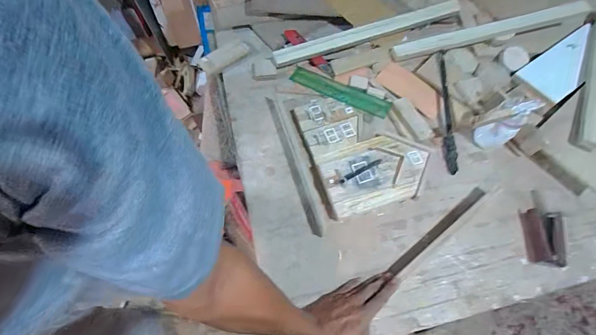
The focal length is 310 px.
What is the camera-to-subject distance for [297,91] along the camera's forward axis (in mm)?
751

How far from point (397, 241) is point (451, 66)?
1.508 feet

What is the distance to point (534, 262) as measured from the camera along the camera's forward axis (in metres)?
0.579

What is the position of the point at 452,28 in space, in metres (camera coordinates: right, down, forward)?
(0.405, -0.366, 0.822)

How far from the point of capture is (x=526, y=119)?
61.6 centimetres

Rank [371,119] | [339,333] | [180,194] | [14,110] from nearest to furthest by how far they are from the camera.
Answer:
[14,110] < [180,194] < [339,333] < [371,119]

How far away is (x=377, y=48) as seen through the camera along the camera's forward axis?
78.8 centimetres

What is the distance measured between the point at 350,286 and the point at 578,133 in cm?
58.1

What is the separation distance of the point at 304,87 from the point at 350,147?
20.4cm

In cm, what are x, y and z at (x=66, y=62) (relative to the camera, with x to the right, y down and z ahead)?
(-10.1, -4.6, 13.6)

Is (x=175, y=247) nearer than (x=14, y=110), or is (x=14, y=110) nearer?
(x=14, y=110)

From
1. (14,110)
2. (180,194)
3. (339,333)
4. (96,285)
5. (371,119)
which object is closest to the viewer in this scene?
(14,110)

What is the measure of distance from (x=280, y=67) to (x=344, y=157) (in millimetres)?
297

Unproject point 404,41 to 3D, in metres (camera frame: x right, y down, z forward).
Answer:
(0.269, -0.318, 0.791)

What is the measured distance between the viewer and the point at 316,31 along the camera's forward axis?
2.727 ft

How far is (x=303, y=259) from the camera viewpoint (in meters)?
0.587

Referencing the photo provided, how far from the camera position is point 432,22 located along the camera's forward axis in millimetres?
805

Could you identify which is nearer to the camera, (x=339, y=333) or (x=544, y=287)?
(x=339, y=333)

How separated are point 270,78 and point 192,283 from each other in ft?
1.955

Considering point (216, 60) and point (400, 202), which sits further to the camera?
point (216, 60)

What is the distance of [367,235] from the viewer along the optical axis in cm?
60.7

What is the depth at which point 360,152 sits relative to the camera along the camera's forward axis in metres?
0.644

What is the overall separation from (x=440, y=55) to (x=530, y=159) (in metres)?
0.315
